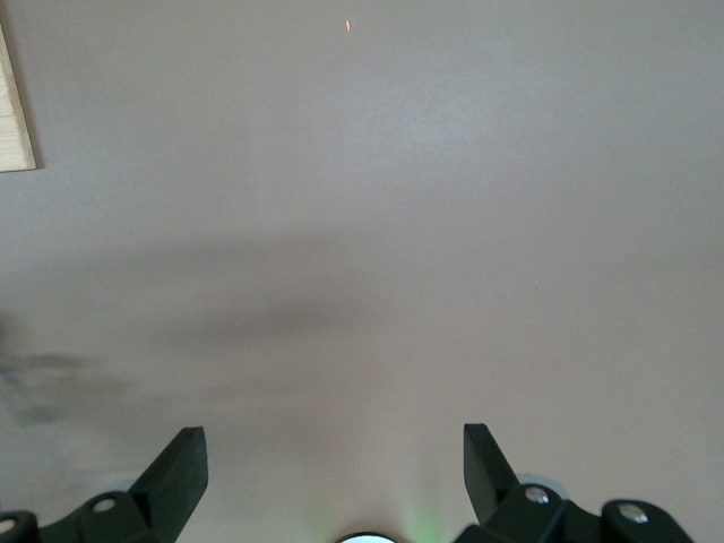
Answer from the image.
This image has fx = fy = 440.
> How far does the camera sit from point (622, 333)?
around 62.1 centimeters
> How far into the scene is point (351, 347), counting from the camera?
around 62.5 centimeters
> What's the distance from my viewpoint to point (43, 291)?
around 60.4 centimeters
